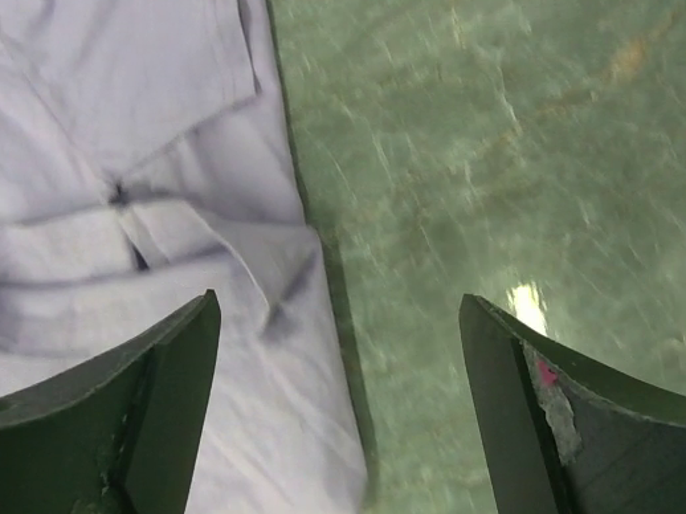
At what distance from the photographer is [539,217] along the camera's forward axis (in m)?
0.260

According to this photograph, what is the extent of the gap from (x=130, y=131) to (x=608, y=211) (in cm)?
26.7

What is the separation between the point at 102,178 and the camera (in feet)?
1.007

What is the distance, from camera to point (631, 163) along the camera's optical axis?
0.823ft

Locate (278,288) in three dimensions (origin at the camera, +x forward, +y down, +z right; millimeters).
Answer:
(245, 14, -30)

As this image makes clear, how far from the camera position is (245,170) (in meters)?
0.282

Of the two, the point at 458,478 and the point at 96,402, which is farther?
the point at 458,478

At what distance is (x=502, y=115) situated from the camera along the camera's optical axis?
263 millimetres

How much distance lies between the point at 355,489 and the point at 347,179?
0.159 meters

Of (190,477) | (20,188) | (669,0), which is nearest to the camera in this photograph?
(190,477)

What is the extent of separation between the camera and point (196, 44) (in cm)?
28.7

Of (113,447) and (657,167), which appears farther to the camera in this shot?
(657,167)

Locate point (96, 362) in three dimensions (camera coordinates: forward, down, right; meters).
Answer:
(0.098, 0.020, -0.047)

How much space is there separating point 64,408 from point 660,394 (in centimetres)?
8.9

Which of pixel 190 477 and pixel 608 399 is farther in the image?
pixel 190 477

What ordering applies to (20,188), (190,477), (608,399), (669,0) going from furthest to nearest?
1. (20,188)
2. (669,0)
3. (190,477)
4. (608,399)

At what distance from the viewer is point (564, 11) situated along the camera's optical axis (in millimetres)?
255

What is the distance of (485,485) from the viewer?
26.9 centimetres

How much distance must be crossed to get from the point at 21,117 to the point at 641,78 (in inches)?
13.95

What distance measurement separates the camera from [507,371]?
108 mm

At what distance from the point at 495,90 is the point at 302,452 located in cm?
20.6

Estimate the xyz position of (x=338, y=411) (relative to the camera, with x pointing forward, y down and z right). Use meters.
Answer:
(0.261, 0.077, -0.002)

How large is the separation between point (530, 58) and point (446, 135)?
5.7cm
